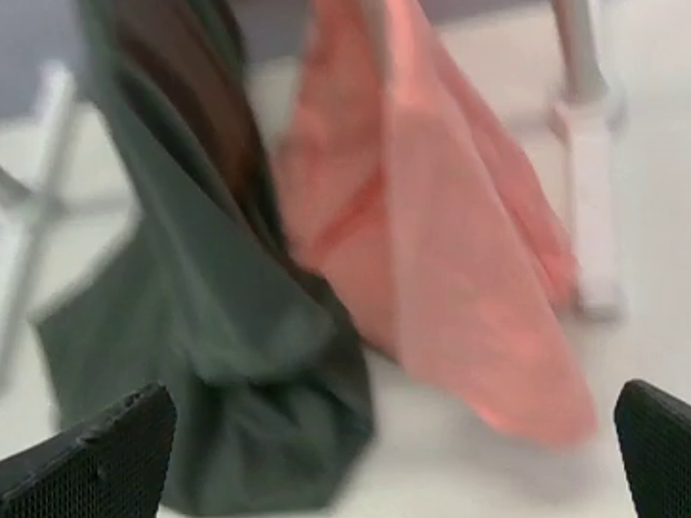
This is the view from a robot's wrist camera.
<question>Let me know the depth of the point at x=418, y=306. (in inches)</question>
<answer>13.6 in.</answer>
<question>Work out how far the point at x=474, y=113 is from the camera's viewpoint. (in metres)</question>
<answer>0.297 m.</answer>
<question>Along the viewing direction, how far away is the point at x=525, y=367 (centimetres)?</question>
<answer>34.6 cm.</answer>
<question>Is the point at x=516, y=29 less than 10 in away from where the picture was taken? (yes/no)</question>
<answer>No.</answer>
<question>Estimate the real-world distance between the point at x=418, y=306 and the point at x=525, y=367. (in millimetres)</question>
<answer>58 mm.</answer>
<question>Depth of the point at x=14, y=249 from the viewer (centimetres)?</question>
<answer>69.0 cm.</answer>
